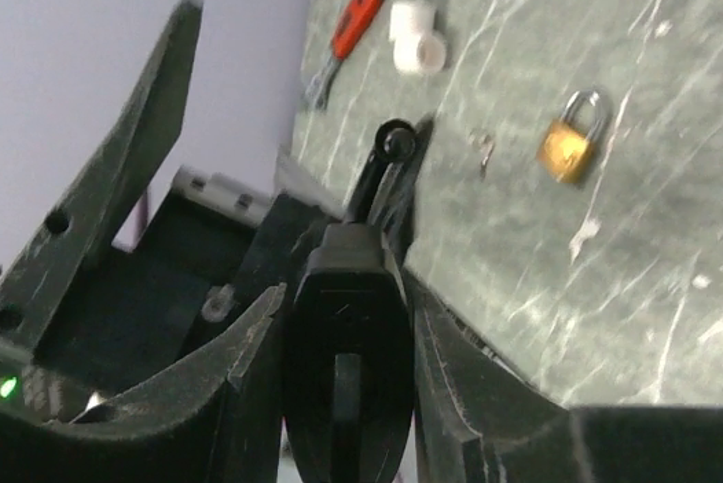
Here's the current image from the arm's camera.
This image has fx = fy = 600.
<question>To make the white fitting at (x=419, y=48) bump the brass padlock by a sideways shove, should the shove go rightward or leftward, as the camera sees it?</question>
<answer>Rightward.</answer>
<question>Someone named the side of the brass padlock that the white fitting is on and got it wrong. Which side did they name, left or right?</question>
<answer>Right.</answer>
